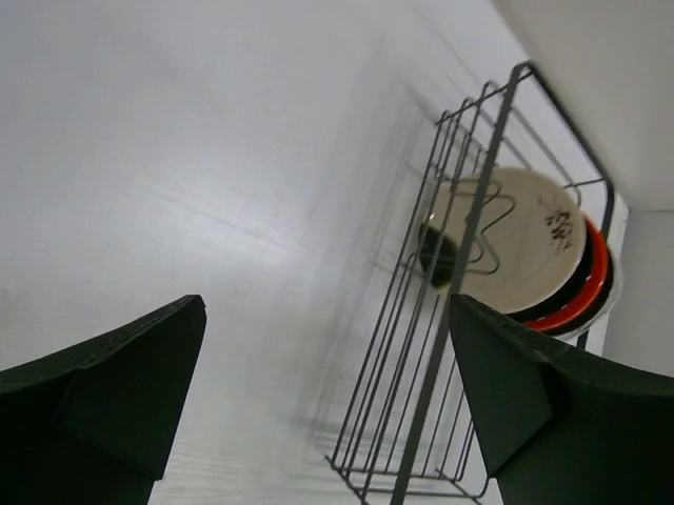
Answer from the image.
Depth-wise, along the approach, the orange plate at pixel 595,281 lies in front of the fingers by 0.142 metres.
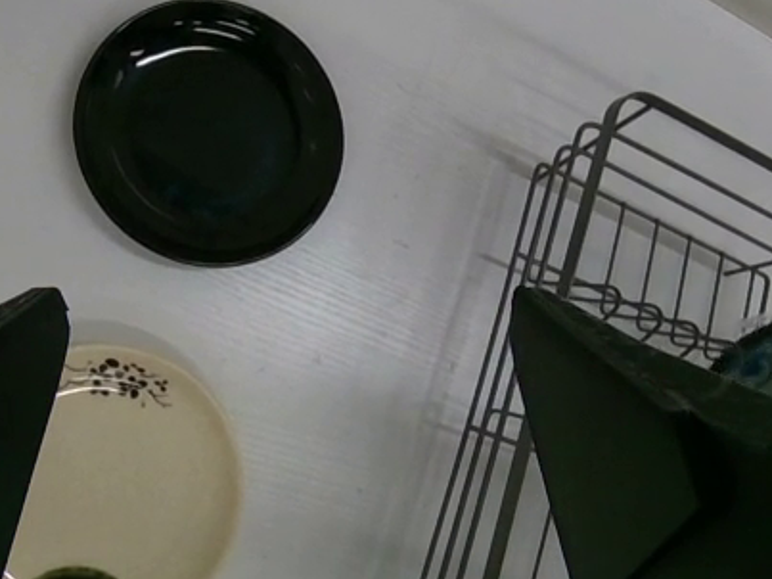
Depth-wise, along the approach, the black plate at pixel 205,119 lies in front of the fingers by 0.229 metres.
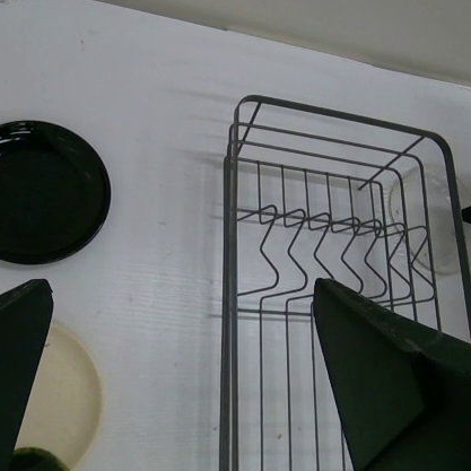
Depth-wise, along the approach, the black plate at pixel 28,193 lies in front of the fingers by 0.232 metres.
